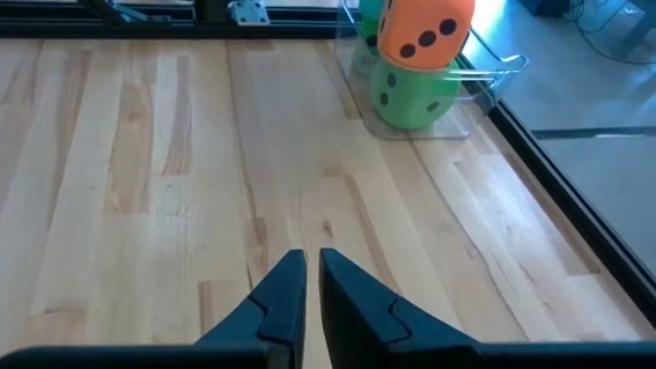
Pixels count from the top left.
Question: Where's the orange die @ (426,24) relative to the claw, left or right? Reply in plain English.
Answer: Horizontally, the orange die @ (426,24) is offset from the gripper to the right.

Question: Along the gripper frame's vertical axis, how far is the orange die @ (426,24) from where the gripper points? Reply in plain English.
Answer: In the end effector's frame, the vertical correction needed to align with the orange die @ (426,24) is 3.8 in up.

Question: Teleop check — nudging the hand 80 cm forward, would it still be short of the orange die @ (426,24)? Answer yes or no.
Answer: no

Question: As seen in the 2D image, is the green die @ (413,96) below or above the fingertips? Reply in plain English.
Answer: In the 2D image, the green die @ (413,96) is above the fingertips.

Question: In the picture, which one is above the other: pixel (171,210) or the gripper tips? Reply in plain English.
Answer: In the picture, pixel (171,210) is above the gripper tips.

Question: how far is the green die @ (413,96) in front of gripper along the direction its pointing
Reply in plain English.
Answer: In the gripper's forward direction, the gap from the tips to the green die @ (413,96) measures 14.4 in.

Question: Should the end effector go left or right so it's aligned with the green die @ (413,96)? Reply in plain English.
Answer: To grasp the green die @ (413,96), the jaws have to slide right.

